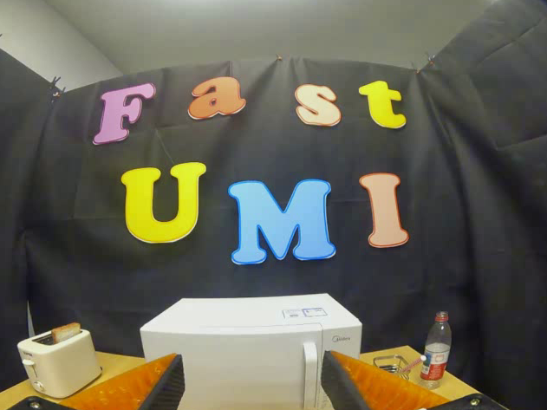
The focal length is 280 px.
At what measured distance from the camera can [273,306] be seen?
562mm

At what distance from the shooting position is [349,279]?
873 millimetres

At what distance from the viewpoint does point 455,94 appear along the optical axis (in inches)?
35.13

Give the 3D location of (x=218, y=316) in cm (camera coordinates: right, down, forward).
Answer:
(-10.4, 24.4, 49.6)

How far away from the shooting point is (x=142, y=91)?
104.2 cm

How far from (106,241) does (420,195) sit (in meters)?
1.13

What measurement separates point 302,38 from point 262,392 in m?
2.61

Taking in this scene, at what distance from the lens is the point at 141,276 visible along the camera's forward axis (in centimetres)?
82.2

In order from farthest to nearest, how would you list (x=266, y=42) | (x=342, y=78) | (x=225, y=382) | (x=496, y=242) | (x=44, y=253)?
(x=266, y=42)
(x=342, y=78)
(x=44, y=253)
(x=496, y=242)
(x=225, y=382)

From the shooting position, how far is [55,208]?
837mm

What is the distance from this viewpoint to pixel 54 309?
0.73 metres

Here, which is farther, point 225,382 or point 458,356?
point 458,356

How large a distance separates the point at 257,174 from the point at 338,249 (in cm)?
39.0

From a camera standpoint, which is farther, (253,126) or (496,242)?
(253,126)

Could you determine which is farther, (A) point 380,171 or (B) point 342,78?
(B) point 342,78

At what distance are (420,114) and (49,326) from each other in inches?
69.02

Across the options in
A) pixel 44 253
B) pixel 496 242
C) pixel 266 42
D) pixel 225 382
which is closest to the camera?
pixel 225 382

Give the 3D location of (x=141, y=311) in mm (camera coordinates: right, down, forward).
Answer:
(-427, 385, 785)

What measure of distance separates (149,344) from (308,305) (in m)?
0.33

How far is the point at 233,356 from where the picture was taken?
405mm

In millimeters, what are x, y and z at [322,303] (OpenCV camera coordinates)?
(107, 238, 564)

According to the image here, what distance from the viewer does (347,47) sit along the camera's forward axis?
2.06 m

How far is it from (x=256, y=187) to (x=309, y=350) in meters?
0.65
